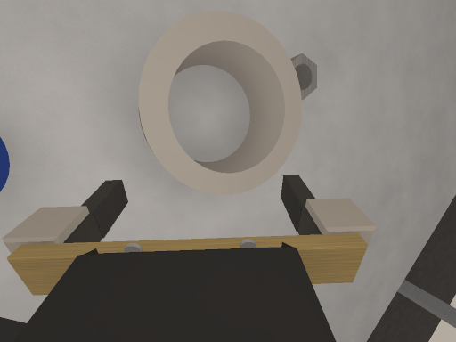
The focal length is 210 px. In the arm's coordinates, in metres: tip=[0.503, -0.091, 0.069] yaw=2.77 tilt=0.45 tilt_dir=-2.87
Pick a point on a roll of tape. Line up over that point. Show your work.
Roll of tape: at (257, 80)
Where the gripper would land: (197, 182)
Offset right in the picture ~ 0.054 m
Offset up in the picture ~ 0.065 m
Picture right, in the arm's axes = (cos(yaw), sin(yaw)) = (cos(2.77), sin(2.77)) = (-0.932, 0.363)
Picture up, in the arm's axes = (-sin(yaw), cos(yaw)) = (-0.363, -0.932)
Move = offset right * picture right + offset up * picture up = 0.054 * (-0.932, 0.363) + 0.065 * (-0.363, -0.932) = (-0.074, -0.041) m
Goal = tip + move = (0.503, -0.091) + (-0.074, -0.041) = (0.429, -0.132) m
Distance to move = sqrt((-0.074)**2 + (-0.041)**2) = 0.085 m
Lined up already (within 0.02 m)? 0.085 >= 0.02, so no
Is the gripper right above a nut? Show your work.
Nut: at (305, 74)
Where the gripper would land: (197, 182)
Offset right in the picture ~ 0.113 m
Offset up in the picture ~ 0.077 m
Picture right, in the arm's axes = (cos(yaw), sin(yaw)) = (cos(2.77), sin(2.77)) = (-0.932, 0.363)
Picture up, in the arm's axes = (-sin(yaw), cos(yaw)) = (-0.363, -0.932)
Move = offset right * picture right + offset up * picture up = 0.113 * (-0.932, 0.363) + 0.077 * (-0.363, -0.932) = (-0.133, -0.031) m
Goal = tip + move = (0.503, -0.091) + (-0.133, -0.031) = (0.370, -0.122) m
Distance to move = sqrt((-0.133)**2 + (-0.031)**2) = 0.137 m
Lined up (within 0.02 m)? 0.137 >= 0.02, so no
